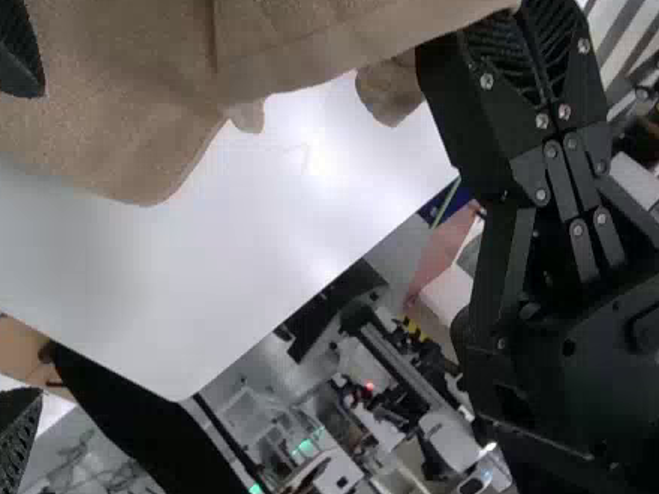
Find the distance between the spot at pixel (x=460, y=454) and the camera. ~3.01 meters
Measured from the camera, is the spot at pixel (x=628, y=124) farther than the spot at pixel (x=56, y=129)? Yes
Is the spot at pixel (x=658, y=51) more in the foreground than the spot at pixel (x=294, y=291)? No
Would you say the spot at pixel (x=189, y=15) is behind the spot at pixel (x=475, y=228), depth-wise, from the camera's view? No
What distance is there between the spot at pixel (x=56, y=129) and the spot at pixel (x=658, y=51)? ~6.87 meters
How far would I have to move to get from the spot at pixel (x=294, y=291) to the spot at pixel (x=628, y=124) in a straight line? ~8.44 meters
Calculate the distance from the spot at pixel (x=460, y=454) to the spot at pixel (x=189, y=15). ~3.07 meters
